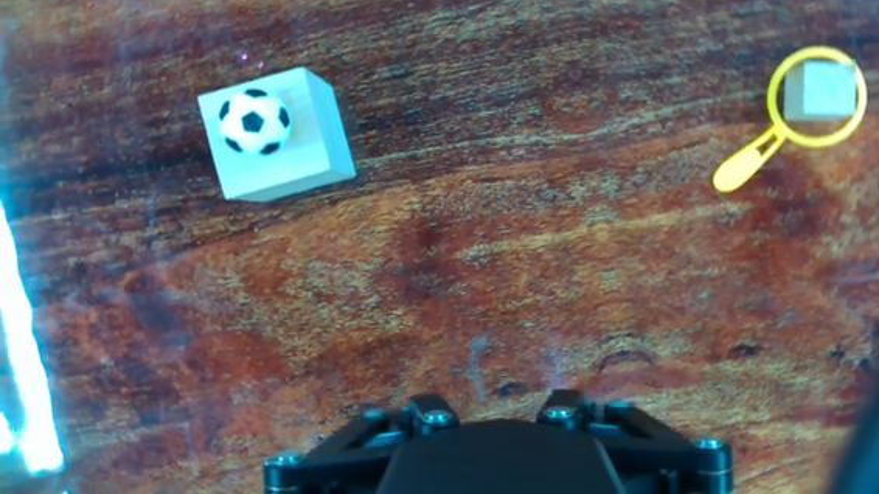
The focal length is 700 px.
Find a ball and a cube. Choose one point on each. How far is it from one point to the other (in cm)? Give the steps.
Ball: pixel (253, 114), depth ≈ 35.4 cm
Cube: pixel (308, 165), depth ≈ 38.5 cm
Gap in the image plane ≈ 3.0 cm
Depth gap = 38.5 - 35.4 = 3.1 cm
Total distance = √(gap in the image plane² + depth gap²) = √(3.0² + 3.1²) = 4.3 cm
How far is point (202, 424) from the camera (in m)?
0.453
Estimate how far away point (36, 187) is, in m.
0.452
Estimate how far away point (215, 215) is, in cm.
44.9
